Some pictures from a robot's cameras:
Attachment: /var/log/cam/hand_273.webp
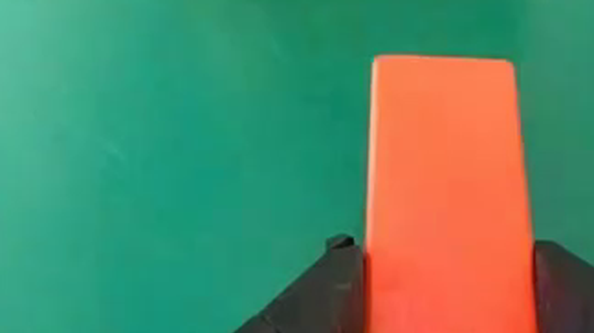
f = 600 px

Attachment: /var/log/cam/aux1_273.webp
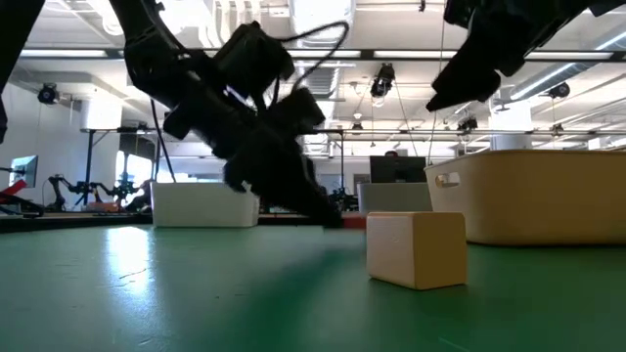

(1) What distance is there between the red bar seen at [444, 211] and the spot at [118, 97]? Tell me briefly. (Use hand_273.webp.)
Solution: Somewhere around 9.3 centimetres.
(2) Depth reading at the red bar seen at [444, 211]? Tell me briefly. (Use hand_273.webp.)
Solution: The depth is 10.2 centimetres.
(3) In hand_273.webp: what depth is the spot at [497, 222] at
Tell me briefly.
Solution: Roughly 9.9 centimetres.
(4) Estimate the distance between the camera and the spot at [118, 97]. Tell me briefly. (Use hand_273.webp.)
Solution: The depth is 15.8 centimetres.
